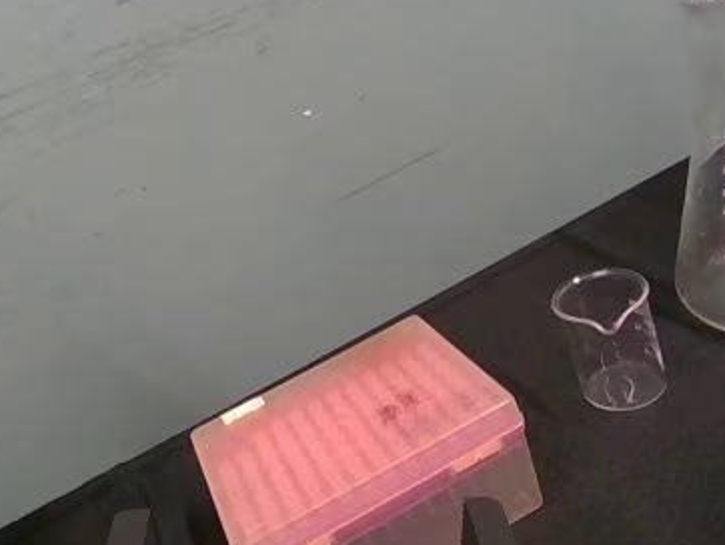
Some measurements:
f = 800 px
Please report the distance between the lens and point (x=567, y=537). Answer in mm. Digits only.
311
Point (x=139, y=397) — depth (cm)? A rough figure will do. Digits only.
68
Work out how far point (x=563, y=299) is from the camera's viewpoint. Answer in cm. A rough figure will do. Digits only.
35
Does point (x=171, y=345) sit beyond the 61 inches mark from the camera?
no
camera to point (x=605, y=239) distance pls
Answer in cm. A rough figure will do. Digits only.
48
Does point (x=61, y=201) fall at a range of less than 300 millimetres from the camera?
no
